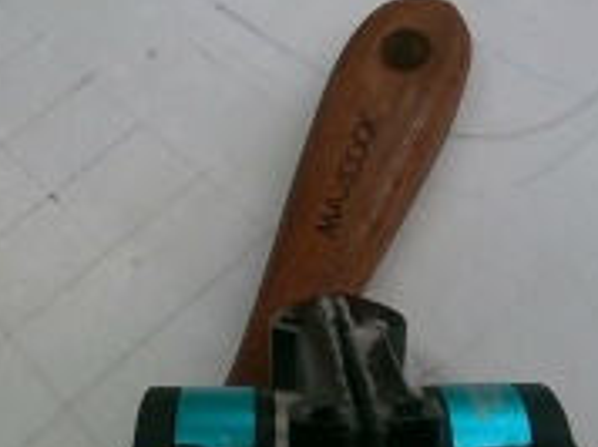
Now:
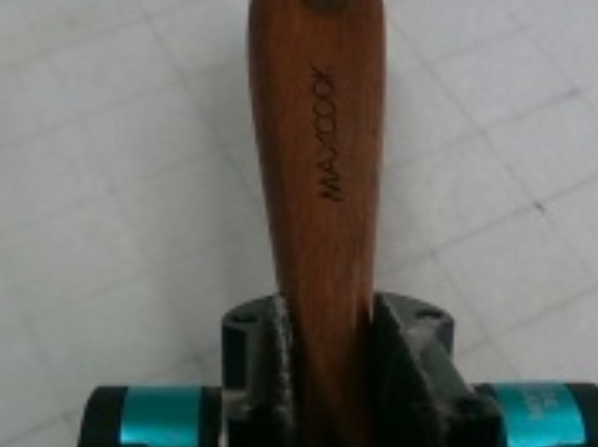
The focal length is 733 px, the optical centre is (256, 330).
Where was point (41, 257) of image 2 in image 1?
out of view
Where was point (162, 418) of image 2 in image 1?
on the gripper
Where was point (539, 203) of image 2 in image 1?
[53, 193]
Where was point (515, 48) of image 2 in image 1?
[34, 56]
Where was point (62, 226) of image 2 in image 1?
out of view
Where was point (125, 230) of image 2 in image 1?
out of view
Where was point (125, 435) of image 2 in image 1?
on the gripper
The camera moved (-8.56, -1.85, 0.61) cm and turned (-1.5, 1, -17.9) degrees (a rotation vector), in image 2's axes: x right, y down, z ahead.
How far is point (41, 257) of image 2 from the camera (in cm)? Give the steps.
Match in image 1: out of view, so can't triangulate
Depth ≈ 13.4 cm
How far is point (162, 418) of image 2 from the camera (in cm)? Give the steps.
Match in image 1: it moves with the camera, so can't triangulate
Depth ≈ 7.5 cm
